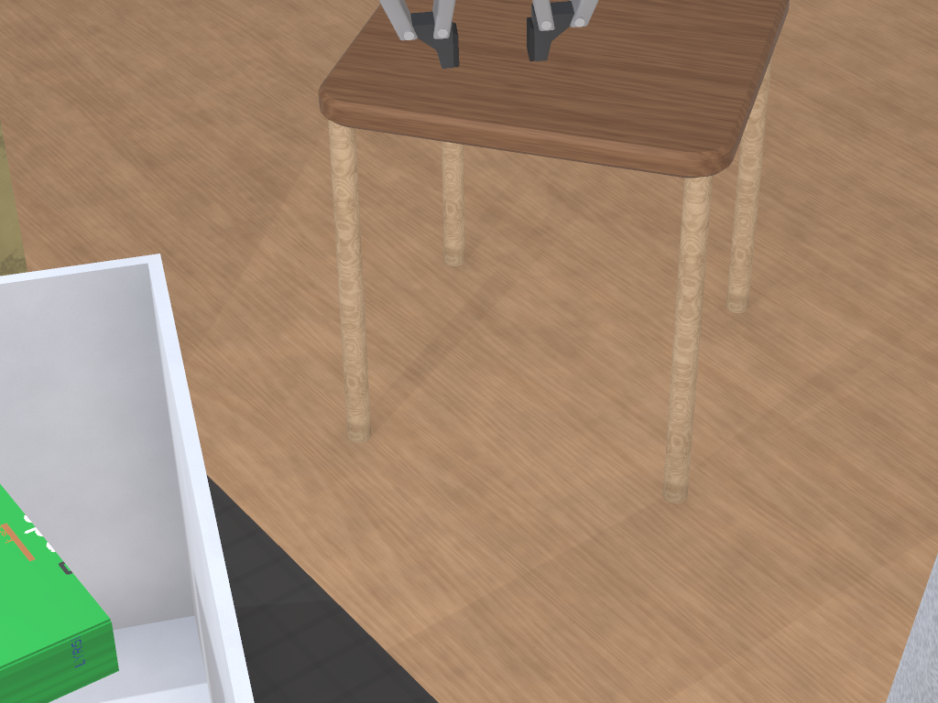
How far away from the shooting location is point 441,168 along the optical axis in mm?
2755

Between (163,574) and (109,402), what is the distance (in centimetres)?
11.3

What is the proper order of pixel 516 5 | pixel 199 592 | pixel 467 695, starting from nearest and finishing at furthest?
pixel 199 592 < pixel 467 695 < pixel 516 5

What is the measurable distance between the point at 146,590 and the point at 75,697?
0.063 m

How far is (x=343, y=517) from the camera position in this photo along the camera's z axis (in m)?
2.168

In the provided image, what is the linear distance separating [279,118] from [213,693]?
2.079m

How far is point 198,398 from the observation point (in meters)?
2.341

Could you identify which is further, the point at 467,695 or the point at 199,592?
the point at 467,695

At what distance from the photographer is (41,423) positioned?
0.886 m

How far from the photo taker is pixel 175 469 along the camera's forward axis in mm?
918

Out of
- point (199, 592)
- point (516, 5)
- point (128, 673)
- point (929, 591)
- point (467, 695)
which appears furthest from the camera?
point (516, 5)

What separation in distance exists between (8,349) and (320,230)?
1.782 meters

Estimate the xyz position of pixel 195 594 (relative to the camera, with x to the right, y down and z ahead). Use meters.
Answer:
(-0.128, 0.114, 0.907)

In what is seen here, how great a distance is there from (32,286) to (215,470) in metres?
1.406

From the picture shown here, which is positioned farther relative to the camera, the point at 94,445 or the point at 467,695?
the point at 467,695

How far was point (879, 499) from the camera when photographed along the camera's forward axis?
2.184m

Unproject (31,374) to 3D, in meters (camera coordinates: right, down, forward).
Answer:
(-0.197, 0.010, 0.869)

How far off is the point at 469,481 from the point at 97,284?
1.387 meters

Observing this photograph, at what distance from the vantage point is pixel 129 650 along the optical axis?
37.82 inches

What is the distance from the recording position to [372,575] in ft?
6.867

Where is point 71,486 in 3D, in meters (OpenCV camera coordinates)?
(-0.187, 0.064, 0.912)

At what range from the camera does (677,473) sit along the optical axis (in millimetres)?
2155

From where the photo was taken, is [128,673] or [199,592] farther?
[128,673]
